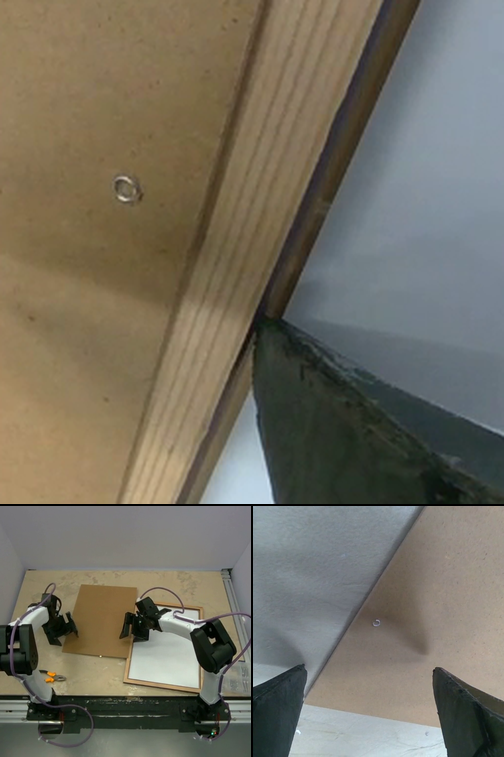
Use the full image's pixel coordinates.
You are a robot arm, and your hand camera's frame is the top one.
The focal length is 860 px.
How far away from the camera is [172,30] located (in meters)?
0.123

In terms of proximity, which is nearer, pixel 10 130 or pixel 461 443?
pixel 461 443

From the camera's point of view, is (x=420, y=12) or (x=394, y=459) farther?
(x=420, y=12)

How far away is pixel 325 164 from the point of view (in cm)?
13.2

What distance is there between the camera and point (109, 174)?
5.62 inches

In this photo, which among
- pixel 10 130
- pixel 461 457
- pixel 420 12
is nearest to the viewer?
pixel 461 457

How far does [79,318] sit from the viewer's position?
0.166m

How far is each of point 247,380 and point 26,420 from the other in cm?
5.9

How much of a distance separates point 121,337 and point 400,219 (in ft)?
0.185

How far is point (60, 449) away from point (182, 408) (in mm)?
43

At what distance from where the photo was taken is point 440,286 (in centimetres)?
14.8

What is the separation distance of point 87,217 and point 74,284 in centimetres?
1.7

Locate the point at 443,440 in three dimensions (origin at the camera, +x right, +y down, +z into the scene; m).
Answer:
(0.019, 0.019, 0.096)

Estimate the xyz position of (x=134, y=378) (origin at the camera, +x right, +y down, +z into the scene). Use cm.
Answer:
(-2.4, 2.5, 16.9)

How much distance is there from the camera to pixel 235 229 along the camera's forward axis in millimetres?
139

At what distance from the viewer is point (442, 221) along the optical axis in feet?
0.465

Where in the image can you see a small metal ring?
(127, 187)

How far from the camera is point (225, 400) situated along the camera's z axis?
0.166m
